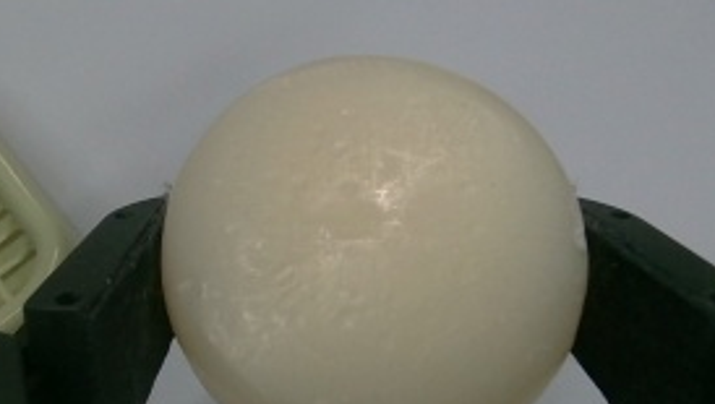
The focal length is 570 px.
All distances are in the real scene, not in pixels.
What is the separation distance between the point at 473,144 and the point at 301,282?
1.18 inches

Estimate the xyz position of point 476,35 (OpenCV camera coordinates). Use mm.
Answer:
(47, -67, 231)

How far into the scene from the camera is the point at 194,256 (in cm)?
7.5

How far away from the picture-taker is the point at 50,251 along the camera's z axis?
0.472 ft

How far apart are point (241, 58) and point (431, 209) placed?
16.5 cm

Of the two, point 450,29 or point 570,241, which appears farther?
point 450,29

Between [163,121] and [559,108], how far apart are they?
14.7cm

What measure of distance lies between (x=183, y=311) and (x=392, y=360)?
2.8 centimetres

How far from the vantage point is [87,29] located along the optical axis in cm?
22.1

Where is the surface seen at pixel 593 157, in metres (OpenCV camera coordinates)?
(0.082, -0.016, 0.208)

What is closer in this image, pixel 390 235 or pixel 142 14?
pixel 390 235

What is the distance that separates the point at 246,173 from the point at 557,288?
0.145 feet

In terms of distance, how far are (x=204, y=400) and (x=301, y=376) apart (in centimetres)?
10.6

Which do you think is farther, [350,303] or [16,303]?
[16,303]

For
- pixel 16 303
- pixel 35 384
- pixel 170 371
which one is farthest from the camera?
pixel 170 371

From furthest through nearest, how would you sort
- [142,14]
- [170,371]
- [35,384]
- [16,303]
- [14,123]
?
[142,14] > [14,123] > [170,371] > [16,303] > [35,384]

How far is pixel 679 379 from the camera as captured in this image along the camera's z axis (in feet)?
0.24

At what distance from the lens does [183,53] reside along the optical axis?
0.716ft

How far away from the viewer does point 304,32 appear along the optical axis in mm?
226

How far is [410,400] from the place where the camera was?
0.223ft

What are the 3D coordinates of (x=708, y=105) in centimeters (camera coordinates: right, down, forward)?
(12.9, -3.6, 22.1)

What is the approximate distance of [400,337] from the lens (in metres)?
0.07

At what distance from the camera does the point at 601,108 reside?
0.715 ft
